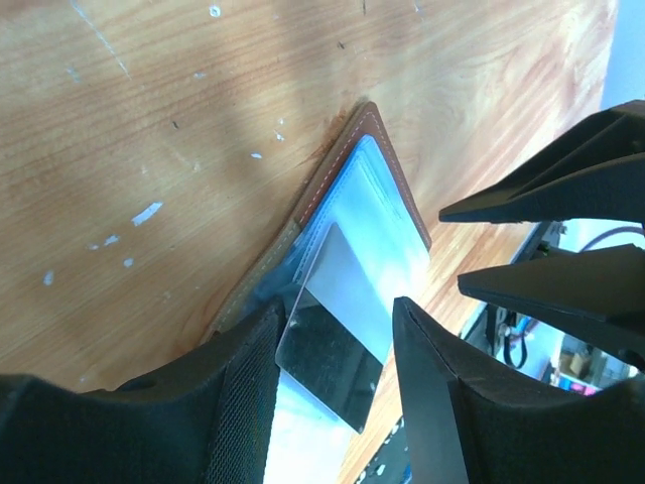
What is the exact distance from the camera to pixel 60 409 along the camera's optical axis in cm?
3.9

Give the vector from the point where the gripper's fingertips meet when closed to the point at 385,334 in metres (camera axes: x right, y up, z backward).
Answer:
(0.024, -0.021, -0.045)

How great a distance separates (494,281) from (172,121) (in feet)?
0.47

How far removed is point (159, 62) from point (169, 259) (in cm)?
5.0

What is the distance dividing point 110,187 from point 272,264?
0.06 meters

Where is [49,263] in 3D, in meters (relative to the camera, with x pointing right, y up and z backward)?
(-0.060, -0.005, -0.097)

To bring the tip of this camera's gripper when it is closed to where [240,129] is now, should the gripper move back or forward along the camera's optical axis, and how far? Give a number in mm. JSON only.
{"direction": "back", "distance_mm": 22}

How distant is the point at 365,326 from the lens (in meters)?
0.18

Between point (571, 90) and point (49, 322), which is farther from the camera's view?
point (571, 90)

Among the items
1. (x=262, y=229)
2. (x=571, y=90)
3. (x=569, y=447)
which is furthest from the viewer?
(x=571, y=90)

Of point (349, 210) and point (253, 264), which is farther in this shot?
point (349, 210)

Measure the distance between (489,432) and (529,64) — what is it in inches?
12.37

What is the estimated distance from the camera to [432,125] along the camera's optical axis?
0.704 feet

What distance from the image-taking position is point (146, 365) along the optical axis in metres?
0.12

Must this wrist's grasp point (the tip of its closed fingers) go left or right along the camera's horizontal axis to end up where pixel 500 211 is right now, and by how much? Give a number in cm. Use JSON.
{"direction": "right", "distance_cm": 6.3}

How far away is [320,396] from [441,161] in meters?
0.14

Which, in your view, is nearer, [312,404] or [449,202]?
[312,404]

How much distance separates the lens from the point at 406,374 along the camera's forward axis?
114mm

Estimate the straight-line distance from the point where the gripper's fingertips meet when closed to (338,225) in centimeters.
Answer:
2.9

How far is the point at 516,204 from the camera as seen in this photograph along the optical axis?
6.13 inches

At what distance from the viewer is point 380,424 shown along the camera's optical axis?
0.856 ft

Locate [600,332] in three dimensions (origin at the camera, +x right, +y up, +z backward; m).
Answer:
(0.096, -0.031, -0.146)

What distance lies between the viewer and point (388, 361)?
24.6 centimetres

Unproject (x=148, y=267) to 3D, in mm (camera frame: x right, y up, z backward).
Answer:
(-46, -7, -116)

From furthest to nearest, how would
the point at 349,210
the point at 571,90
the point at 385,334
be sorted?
the point at 571,90, the point at 385,334, the point at 349,210

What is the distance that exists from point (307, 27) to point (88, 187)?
8.2 cm

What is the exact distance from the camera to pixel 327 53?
146 millimetres
